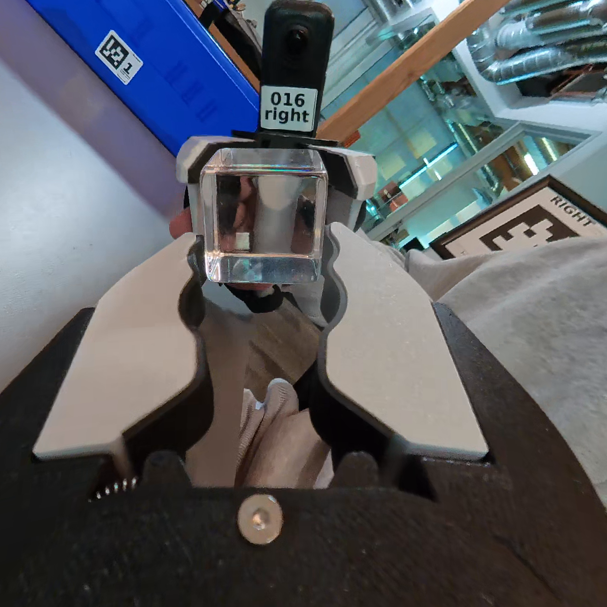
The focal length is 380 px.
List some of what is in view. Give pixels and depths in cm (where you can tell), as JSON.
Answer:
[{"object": "clear glass-like cube", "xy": [264, 215]}, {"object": "blue bin", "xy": [118, 25], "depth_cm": 31.5}]

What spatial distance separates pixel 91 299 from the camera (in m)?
0.181

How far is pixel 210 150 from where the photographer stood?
150 millimetres

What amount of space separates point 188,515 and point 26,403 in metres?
0.039

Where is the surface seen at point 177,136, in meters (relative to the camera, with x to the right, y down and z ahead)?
(-0.139, -0.182, 0.378)

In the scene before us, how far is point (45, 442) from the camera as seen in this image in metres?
0.062

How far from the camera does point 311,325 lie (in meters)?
1.283

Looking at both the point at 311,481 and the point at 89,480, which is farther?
the point at 311,481

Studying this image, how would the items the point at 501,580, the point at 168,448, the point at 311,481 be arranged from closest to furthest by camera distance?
the point at 501,580, the point at 168,448, the point at 311,481

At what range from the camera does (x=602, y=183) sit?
9.335 ft

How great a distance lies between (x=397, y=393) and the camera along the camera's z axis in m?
0.075

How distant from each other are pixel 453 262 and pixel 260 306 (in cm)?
23.2

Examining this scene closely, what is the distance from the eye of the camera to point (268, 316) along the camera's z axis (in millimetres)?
1014

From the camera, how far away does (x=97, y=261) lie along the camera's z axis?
0.652ft

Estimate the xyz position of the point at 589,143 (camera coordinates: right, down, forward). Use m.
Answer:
(2.005, -1.173, 2.816)

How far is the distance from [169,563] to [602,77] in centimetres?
428.1

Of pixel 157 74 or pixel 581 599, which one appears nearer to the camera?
pixel 581 599
